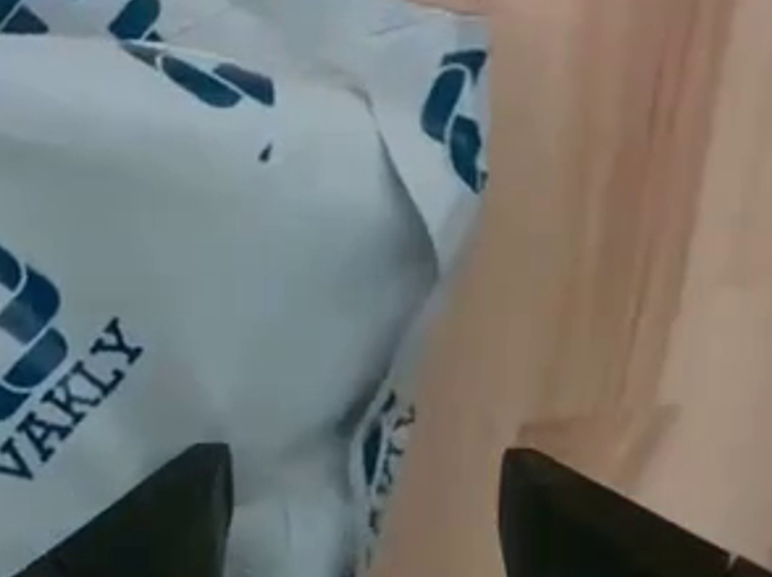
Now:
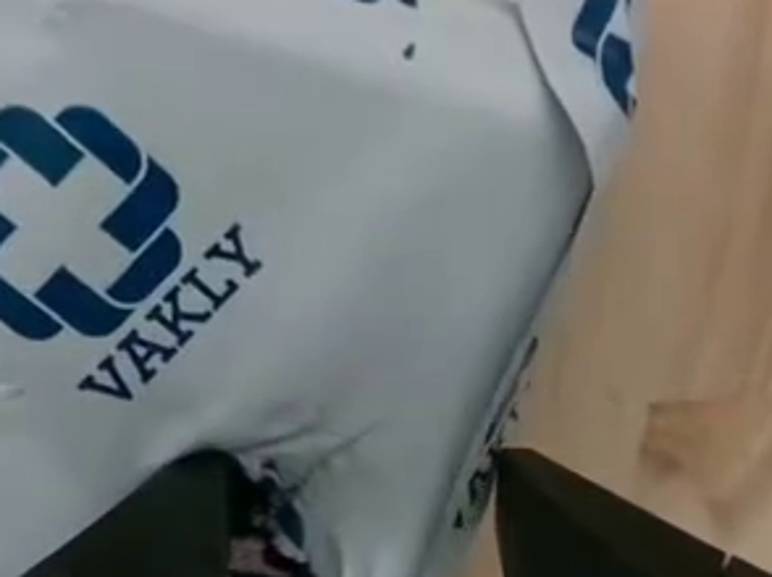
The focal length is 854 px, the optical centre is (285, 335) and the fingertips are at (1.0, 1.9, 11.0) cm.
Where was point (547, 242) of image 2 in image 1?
[397, 313]
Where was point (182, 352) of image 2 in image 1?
[76, 432]
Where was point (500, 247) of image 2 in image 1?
[357, 325]
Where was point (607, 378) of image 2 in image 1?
[479, 408]
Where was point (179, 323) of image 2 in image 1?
[72, 405]
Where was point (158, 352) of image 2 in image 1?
[55, 432]
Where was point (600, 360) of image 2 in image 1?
[471, 392]
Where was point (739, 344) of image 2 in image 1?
[595, 366]
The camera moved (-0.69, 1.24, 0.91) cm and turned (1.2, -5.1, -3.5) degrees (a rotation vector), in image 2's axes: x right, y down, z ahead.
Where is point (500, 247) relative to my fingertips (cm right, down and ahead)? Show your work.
Match in image 1: (357, 325)
Lens distortion: small
With the camera's turn undone = (357, 325) rotated by (-1.2, 5.1, 3.5) degrees = (434, 350)
Shift in y = 350 - 247 = 103 px
Pixels from centre = 350 - 335 = 15 px
Depth = (focal length · move down - pixels from centre · move ahead) / shift = (854 · 1.24 - 15 · 0.91) / 103 = (1058.96 - 13.65) / 103 = 1045.31 / 103 = 10.1 cm
Right of the camera = (x - centre x) · depth / focal length = (500 - 285) · 10.1 / 854 = 2.5 cm
Down from the camera = (y - centre y) · depth / focal length = (247 - 335) · 10.1 / 854 = -1.0 cm
From the fingertips = (right, down, depth) - fingertips = (2.5, -1.0, 10.1) - (1.0, 1.9, 11.0) = (1.5, -2.9, -0.9) cm
Between the fingers? no
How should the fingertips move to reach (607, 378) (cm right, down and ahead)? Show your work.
Match in image 1: (479, 408)
Lens distortion: small
With the camera's turn undone = (479, 408) rotated by (-1.2, 5.1, 3.5) degrees = (556, 442)
Shift in y = 442 - 378 = 64 px
Pixels from centre = 442 - 335 = 107 px
Depth = (focal length · move down - pixels from centre · move ahead) / shift = (854 · 1.24 - 107 · 0.91) / 64 = (1058.96 - 97.37) / 64 = 961.59 / 64 = 15.0 cm
Right of the camera = (x - centre x) · depth / focal length = (607 - 285) · 15.0 / 854 = 5.7 cm
Down from the camera = (y - centre y) · depth / focal length = (378 - 335) · 15.0 / 854 = 0.8 cm
From the fingertips = (right, down, depth) - fingertips = (5.7, 0.8, 15.0) - (1.0, 1.9, 11.0) = (4.7, -1.1, 4.0) cm
Between the fingers? no
